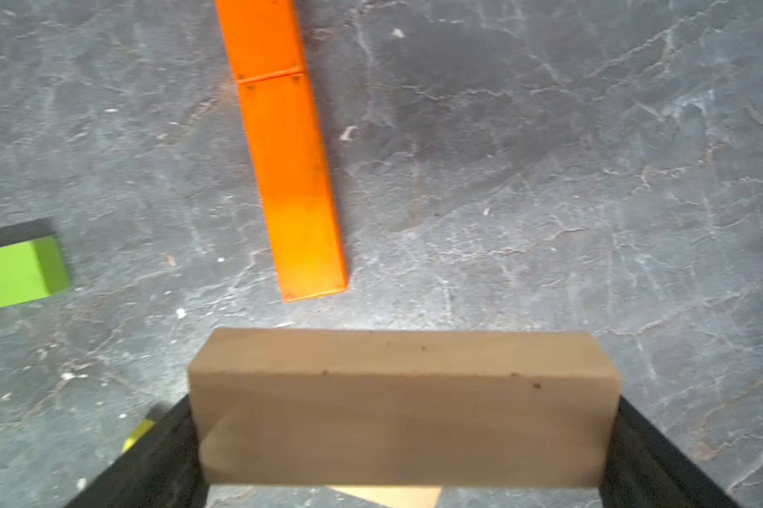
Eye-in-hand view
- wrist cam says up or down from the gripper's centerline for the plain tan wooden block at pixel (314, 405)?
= up
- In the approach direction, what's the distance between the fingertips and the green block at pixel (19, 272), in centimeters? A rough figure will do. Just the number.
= 8
